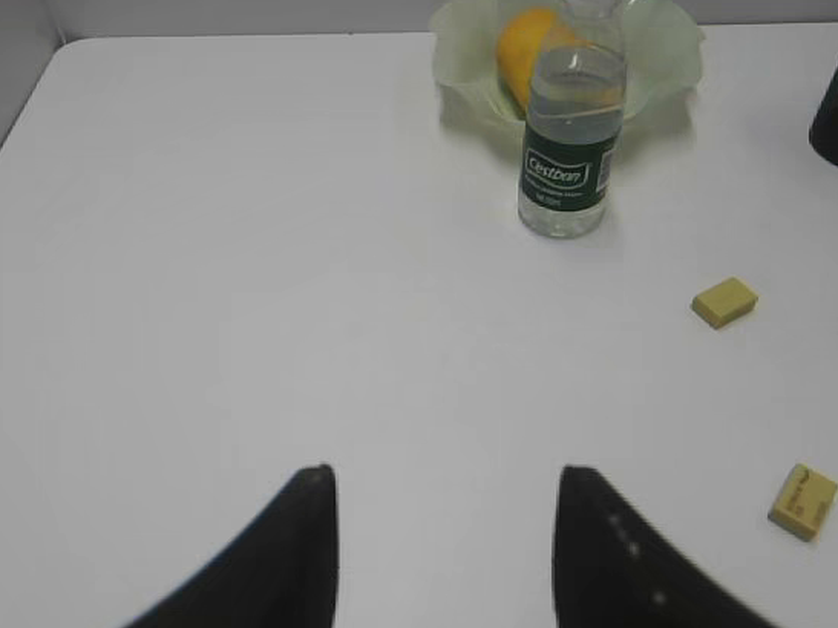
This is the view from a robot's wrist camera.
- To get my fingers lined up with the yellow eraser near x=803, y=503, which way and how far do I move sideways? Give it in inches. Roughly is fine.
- 7 inches to the right
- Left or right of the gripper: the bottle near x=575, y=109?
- right
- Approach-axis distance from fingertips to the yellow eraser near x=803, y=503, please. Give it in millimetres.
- 210 millimetres
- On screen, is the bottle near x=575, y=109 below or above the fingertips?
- above
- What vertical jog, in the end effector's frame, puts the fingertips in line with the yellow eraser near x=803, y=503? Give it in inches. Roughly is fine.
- 6 inches down
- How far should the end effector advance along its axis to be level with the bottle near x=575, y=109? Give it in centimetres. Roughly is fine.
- 35 centimetres
